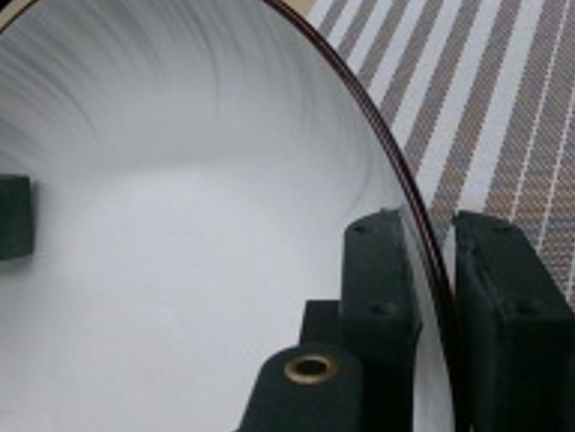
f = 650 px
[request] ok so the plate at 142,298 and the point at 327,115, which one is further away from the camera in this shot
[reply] the plate at 142,298
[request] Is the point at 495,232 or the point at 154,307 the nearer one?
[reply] the point at 495,232
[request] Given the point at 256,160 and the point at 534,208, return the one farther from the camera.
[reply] the point at 534,208
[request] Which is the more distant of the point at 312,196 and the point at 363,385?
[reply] the point at 312,196
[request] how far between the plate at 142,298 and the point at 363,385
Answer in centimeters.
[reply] 12.1 cm
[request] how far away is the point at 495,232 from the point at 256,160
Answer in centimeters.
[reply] 7.9 cm
